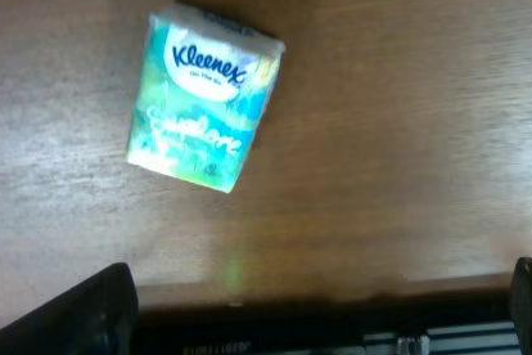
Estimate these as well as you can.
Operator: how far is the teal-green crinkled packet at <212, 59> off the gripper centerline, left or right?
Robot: That's 4.3 centimetres to the left.
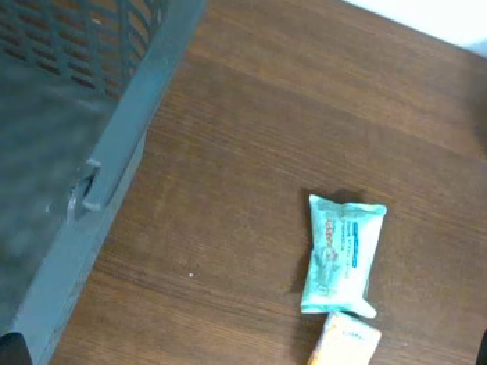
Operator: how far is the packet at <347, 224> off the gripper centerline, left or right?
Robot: That's 9.7 centimetres to the right.
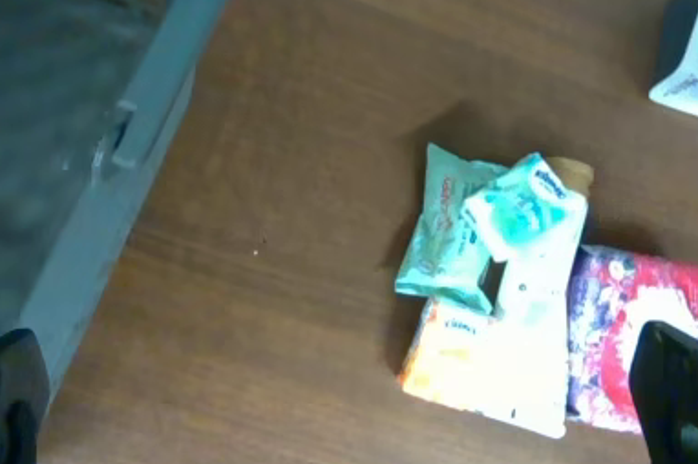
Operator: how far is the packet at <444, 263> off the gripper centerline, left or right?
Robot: That's 7.9 centimetres to the right.
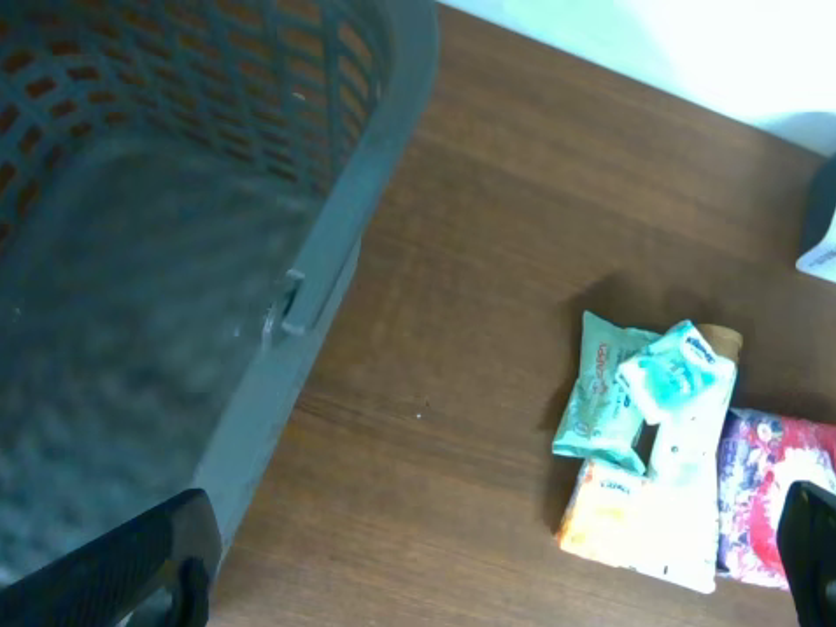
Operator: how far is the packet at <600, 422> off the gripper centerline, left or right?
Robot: That's 7.9 centimetres to the right.
